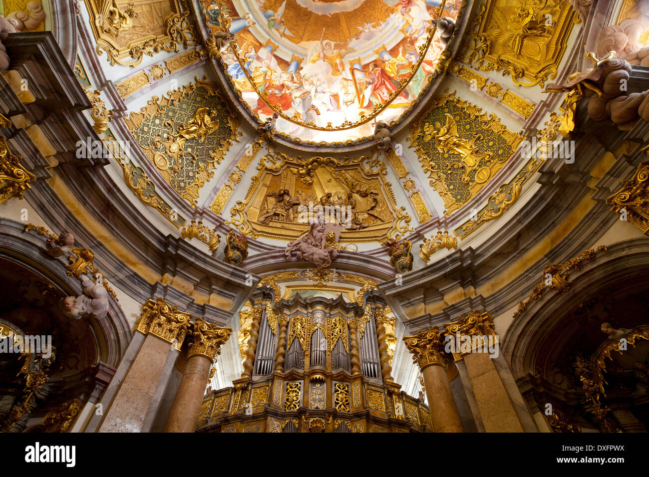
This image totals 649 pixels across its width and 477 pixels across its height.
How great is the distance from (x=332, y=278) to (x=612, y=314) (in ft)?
23.9

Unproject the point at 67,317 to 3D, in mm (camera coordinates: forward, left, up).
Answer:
(6867, 4474, -1376)

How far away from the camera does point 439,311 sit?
8.77 m

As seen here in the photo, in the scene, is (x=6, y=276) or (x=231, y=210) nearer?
(x=6, y=276)

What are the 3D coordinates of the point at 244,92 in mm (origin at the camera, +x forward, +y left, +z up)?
(14320, 2887, 5294)

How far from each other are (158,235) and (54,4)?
4575 mm

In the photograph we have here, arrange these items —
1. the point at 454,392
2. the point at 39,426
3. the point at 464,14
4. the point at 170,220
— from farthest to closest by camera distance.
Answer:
1. the point at 464,14
2. the point at 170,220
3. the point at 454,392
4. the point at 39,426

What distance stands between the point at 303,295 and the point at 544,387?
695cm

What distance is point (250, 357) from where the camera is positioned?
10188 mm

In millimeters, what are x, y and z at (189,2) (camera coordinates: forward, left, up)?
(11688, 3996, 6994)

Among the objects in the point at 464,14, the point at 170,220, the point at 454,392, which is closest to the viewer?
the point at 454,392

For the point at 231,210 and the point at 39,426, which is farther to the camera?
the point at 231,210

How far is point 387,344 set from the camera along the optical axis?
444 inches

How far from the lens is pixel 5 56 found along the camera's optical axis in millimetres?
5691

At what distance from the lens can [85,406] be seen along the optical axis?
20.3ft

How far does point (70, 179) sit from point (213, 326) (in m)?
3.84

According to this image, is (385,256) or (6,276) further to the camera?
(385,256)

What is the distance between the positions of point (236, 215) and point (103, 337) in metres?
6.08

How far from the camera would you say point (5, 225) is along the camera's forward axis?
5.79m

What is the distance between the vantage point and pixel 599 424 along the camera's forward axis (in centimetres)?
651

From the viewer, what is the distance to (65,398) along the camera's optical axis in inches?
264

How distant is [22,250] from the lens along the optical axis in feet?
19.7

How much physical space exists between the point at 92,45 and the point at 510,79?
10.4 metres
